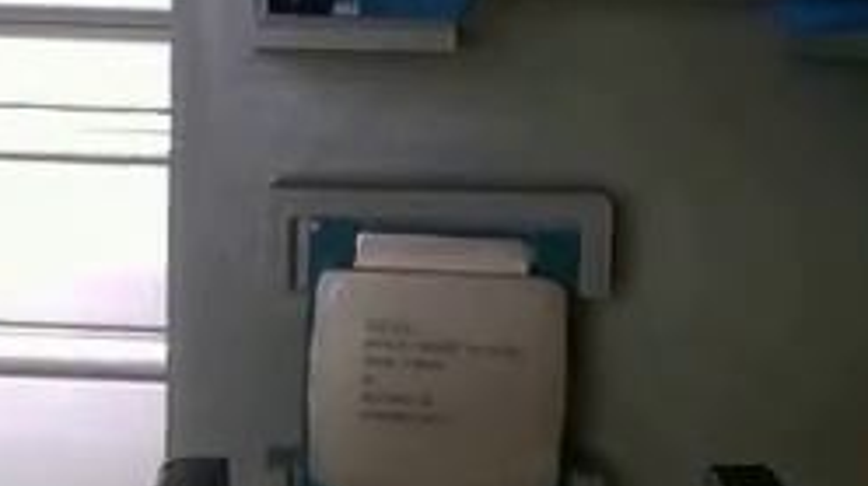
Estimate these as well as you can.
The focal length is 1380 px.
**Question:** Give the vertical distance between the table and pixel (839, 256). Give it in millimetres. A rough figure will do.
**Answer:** 0 millimetres.

